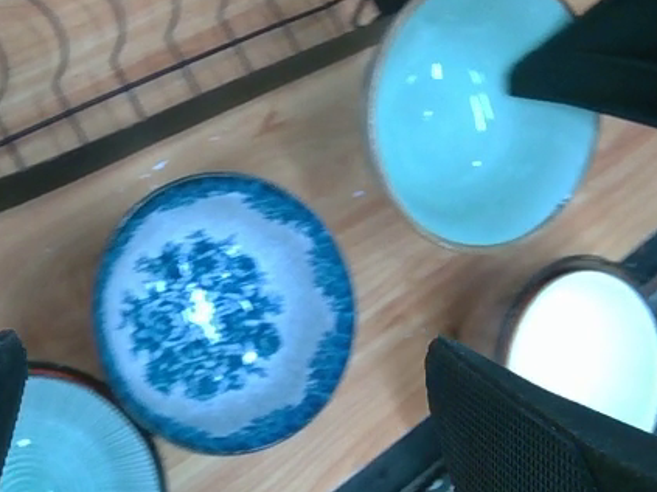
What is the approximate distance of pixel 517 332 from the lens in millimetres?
366

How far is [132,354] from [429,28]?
0.20 meters

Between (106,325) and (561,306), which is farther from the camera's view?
(561,306)

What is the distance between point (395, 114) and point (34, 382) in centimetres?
19.9

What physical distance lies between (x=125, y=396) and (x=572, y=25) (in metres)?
0.25

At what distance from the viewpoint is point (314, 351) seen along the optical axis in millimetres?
313

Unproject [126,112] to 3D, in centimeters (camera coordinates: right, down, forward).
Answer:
(-11.7, -7.7, 37.6)

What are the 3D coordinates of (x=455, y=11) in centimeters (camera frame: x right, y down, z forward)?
(5.4, -10.2, 30.6)

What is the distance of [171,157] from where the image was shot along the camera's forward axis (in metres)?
0.38

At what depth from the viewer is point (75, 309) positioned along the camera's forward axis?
1.126 feet

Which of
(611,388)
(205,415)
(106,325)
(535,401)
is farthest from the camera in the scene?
(611,388)

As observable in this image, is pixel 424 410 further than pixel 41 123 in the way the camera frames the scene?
Yes

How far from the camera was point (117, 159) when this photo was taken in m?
0.35

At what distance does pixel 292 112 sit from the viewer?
423 millimetres

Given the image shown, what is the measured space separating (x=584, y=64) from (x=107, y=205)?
0.24m

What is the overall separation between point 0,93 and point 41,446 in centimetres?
19.6

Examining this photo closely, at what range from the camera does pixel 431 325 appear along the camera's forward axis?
43.4cm

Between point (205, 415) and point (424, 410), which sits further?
point (424, 410)

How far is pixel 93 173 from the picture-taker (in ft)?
1.19

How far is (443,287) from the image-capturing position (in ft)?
1.45

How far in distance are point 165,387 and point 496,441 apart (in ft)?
0.69

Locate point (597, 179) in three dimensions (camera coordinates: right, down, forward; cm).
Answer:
(18.9, -4.7, 51.5)

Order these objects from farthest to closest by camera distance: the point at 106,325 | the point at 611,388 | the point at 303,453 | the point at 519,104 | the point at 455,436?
the point at 611,388 > the point at 303,453 > the point at 519,104 > the point at 106,325 > the point at 455,436
